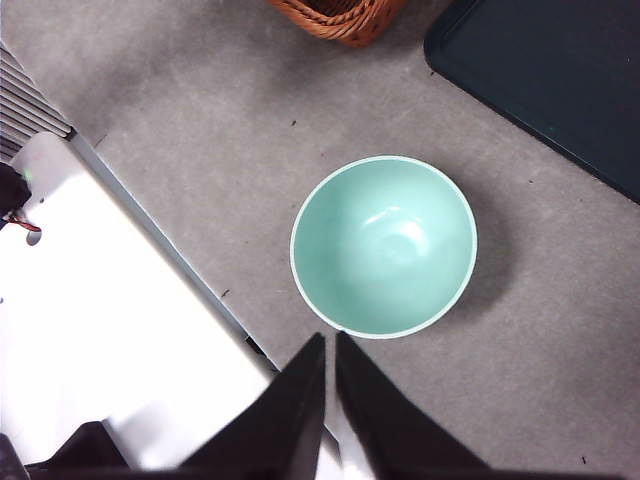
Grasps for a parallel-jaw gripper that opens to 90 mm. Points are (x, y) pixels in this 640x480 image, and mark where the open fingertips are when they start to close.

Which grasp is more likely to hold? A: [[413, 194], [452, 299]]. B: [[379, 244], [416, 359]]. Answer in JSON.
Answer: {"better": "B", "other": "too_narrow"}

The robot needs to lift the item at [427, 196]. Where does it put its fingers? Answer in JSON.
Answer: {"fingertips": [[365, 149], [378, 261]]}

